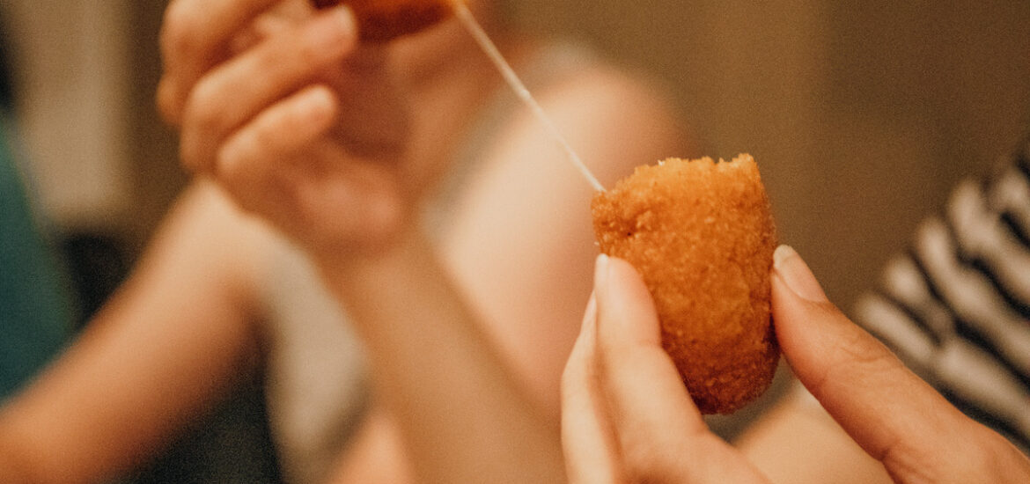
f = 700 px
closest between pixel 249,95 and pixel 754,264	pixel 754,264
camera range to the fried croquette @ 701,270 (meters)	0.142
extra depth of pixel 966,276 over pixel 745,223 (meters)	0.068
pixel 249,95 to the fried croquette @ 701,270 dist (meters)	0.139
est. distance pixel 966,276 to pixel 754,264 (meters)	0.112
